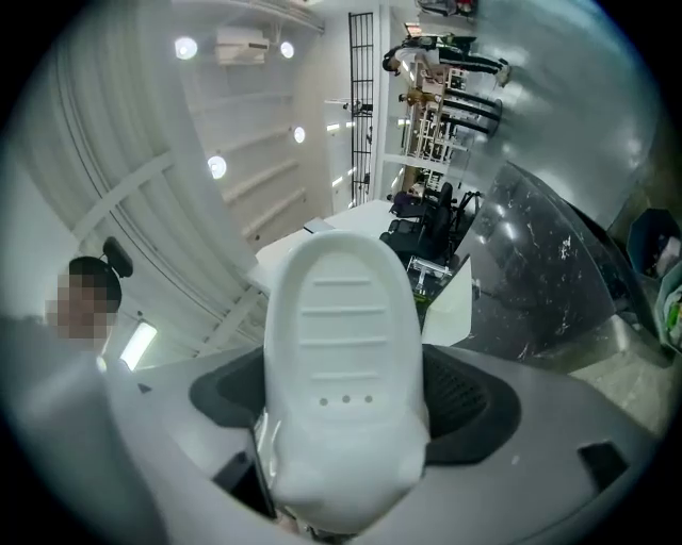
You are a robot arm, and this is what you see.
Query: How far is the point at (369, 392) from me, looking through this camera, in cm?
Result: Roughly 6.9 cm.
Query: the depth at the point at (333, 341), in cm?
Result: Roughly 8.1 cm.
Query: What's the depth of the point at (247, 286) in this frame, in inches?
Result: Roughly 92.6 in.
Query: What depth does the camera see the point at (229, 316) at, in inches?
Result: Roughly 82.2 in.
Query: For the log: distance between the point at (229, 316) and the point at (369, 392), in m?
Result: Roughly 2.724 m.
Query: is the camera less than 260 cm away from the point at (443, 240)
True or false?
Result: True.
